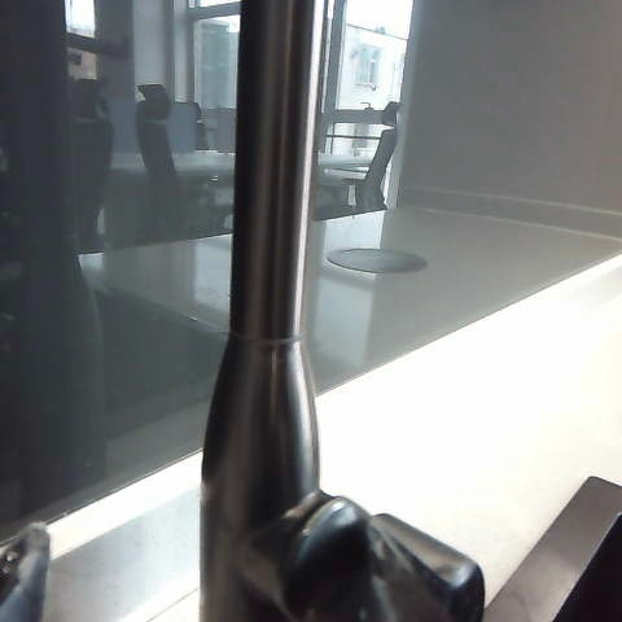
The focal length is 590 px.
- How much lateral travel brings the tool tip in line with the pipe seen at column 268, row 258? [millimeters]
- right by 11 mm
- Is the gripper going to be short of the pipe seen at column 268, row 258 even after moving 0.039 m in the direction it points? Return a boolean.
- true
